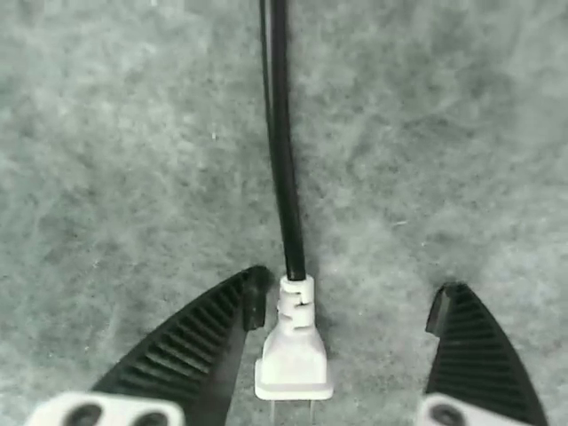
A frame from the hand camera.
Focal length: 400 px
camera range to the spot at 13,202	110 millimetres
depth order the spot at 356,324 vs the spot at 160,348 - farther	the spot at 356,324
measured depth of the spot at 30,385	137 millimetres
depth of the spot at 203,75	95 millimetres
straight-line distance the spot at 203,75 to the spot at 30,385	122 millimetres
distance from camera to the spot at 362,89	95 millimetres
